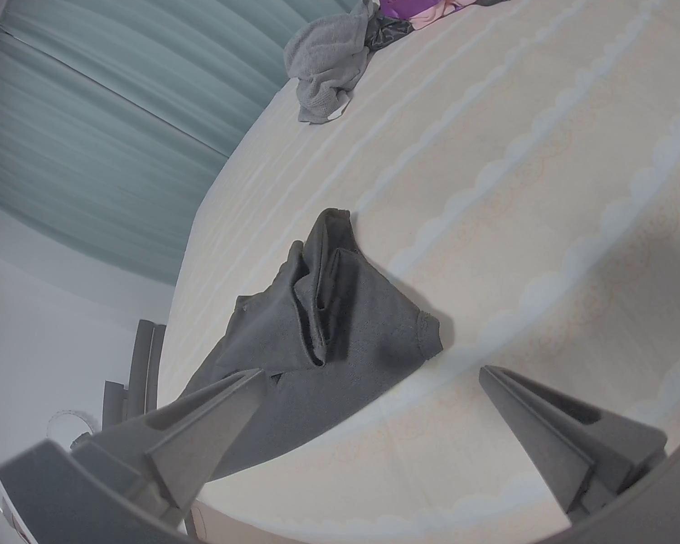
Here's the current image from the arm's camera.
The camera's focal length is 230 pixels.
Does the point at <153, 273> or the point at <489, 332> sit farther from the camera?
The point at <153, 273>.
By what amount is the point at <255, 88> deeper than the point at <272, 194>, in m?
0.754 meters.
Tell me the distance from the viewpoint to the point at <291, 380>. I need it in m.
0.188 meters.
